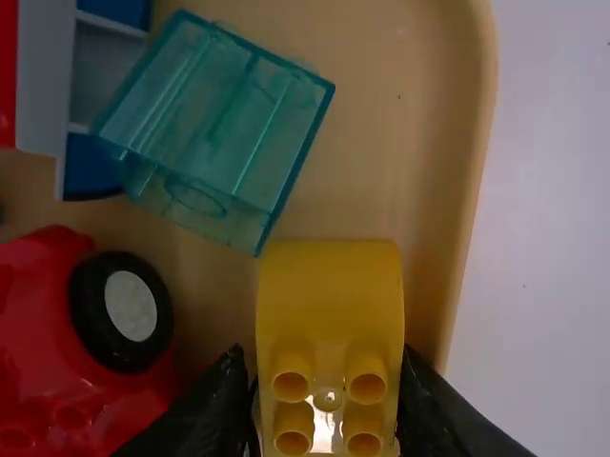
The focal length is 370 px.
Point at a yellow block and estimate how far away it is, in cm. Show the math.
Pixel: (331, 296)
Endpoints: (256, 348), (402, 348)
Apparent size = 402 - 256 = 146 px
True size ~ 3.0 cm
Depth = focal length * true size / apparent size = 370 * 3.0 / 146 = 7.6 cm
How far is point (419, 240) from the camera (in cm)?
9.3
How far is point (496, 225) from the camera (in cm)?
9.4
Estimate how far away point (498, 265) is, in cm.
9.7
